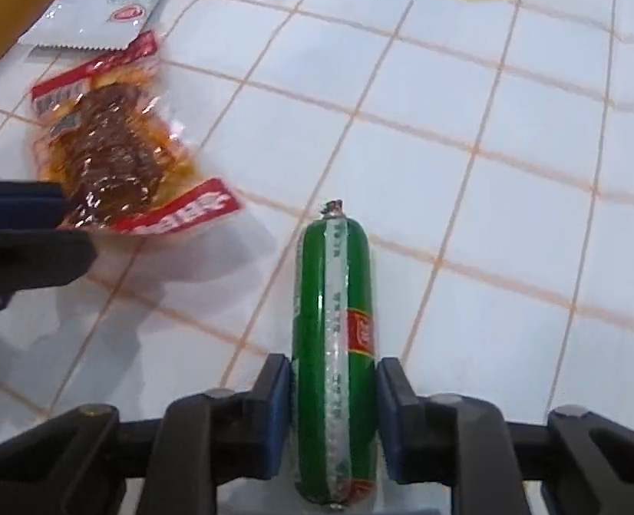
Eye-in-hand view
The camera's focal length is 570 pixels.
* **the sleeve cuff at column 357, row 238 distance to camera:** not in this picture
* **camera proximity the green sausage at column 333, row 325 vs the point at column 153, row 348:** the green sausage at column 333, row 325
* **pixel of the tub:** not in view
